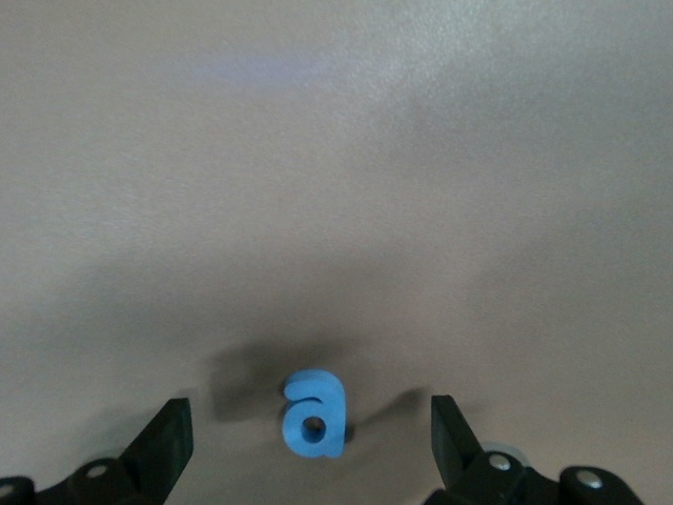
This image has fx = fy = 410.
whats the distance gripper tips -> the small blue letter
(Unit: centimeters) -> 1.6
